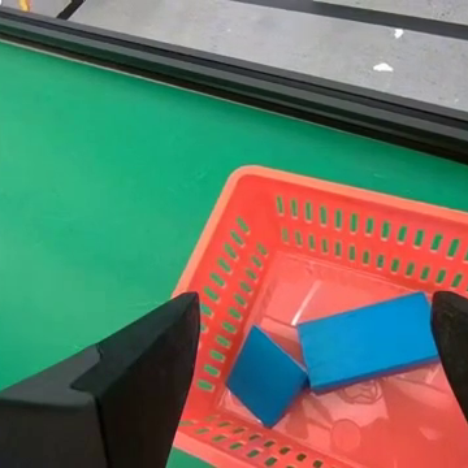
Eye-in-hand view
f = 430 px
Fingertips to the red bin at pixel column 415, row 247, what's the distance? Round it. Don't use digits.
Eight centimetres
